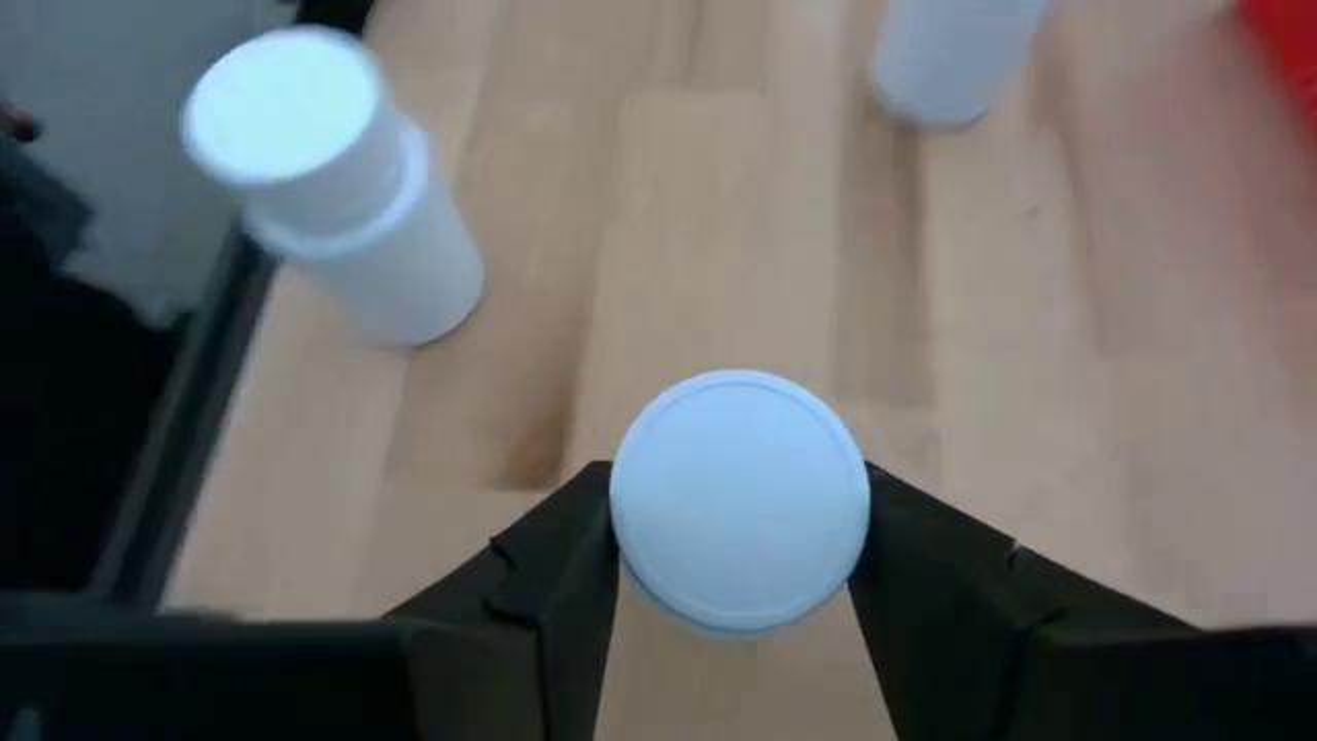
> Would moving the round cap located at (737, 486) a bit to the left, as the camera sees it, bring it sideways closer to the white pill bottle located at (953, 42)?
No.
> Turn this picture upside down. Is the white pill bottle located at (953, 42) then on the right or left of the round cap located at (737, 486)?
Left.
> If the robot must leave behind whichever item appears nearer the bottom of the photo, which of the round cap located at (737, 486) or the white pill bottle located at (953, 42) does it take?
The white pill bottle.
